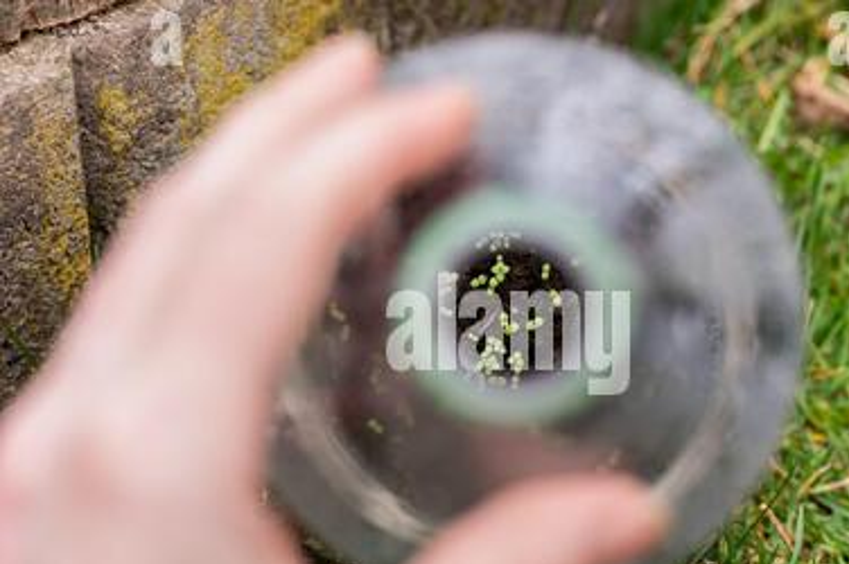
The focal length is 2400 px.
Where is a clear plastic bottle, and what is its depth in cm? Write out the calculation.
Position in the image: (554, 233)
Endpoints: (314, 531), (734, 143)
Size in the image = sqrt((734 - 314)**2 + (531 - 143)**2) = 572 px
Real size ~ 10.5 cm
Distance from the camera = focal length * real size / size in the image = 2400 * 10.5 / 572 = 44.1 cm
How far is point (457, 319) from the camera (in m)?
0.468
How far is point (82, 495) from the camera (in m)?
0.362
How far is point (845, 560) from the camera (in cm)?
61.9
